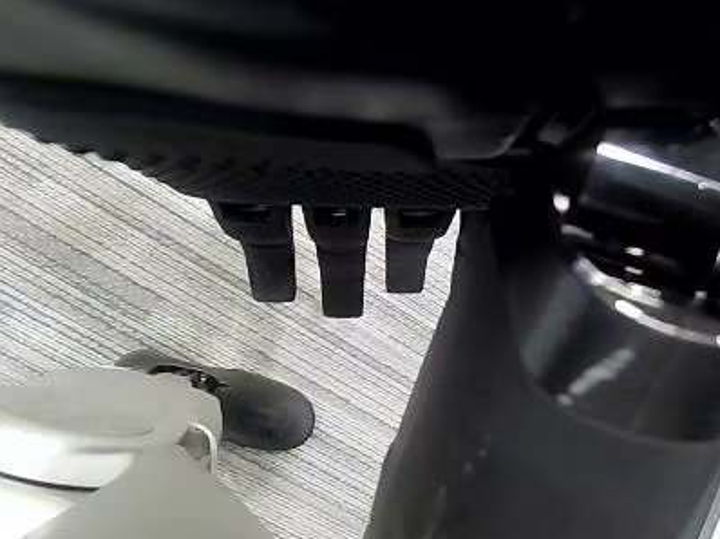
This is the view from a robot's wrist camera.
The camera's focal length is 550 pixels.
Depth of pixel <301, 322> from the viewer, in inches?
22.7

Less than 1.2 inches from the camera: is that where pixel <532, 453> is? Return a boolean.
false

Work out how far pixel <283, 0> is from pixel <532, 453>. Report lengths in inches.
2.1

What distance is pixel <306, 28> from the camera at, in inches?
2.0

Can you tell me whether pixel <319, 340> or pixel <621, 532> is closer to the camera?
pixel <621, 532>

